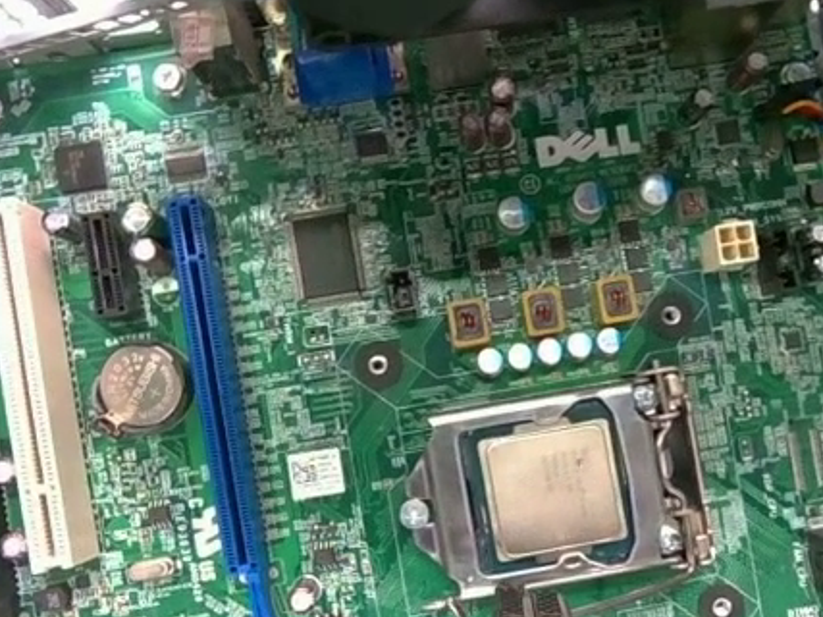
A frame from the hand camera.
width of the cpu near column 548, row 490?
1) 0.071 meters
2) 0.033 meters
2) 0.033 meters
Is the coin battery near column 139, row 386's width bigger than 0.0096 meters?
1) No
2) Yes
2) Yes
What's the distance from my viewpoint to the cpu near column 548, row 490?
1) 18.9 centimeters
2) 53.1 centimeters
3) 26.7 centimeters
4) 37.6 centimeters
1) 18.9 centimeters
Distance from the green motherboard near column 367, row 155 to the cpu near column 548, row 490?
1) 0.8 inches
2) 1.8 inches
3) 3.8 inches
3) 3.8 inches
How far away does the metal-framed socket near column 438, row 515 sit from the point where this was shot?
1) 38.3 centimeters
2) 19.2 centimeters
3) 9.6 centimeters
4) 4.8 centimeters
2) 19.2 centimeters
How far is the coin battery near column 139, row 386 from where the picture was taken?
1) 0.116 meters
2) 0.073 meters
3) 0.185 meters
3) 0.185 meters
